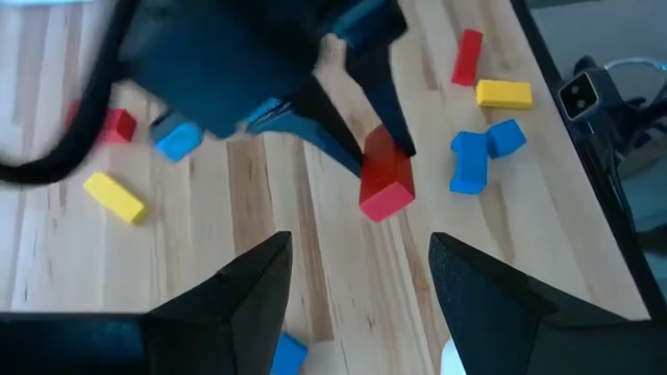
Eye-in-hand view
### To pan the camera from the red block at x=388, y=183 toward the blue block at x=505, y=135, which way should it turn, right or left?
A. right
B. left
A.

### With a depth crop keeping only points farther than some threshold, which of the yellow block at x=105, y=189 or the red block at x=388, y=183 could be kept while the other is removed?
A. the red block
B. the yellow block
B.

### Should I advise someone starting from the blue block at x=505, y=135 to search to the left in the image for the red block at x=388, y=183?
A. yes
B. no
A.

